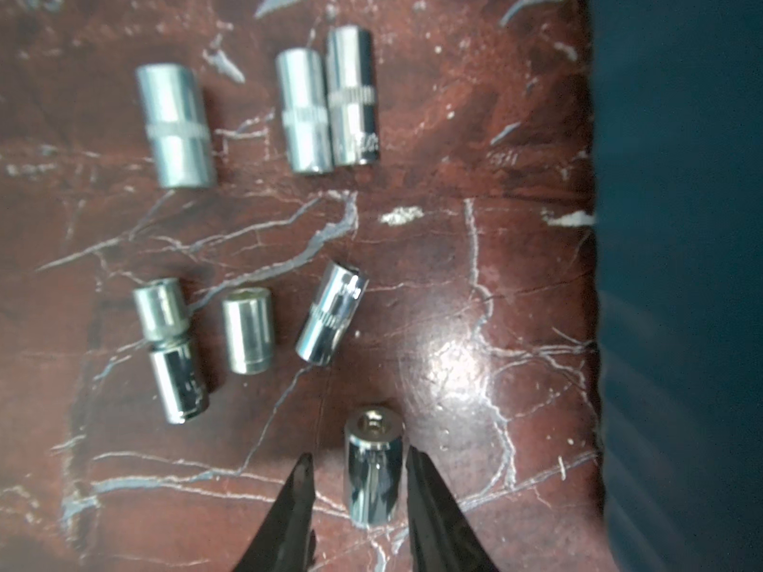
| the lone socket measured width | 1.6cm |
| depth at the marble table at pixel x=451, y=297 | 9.5cm |
| the lone socket observed depth | 8.7cm |
| estimated 3D distance, the lone socket at pixel x=374, y=476 to the marble table | 5.1cm |
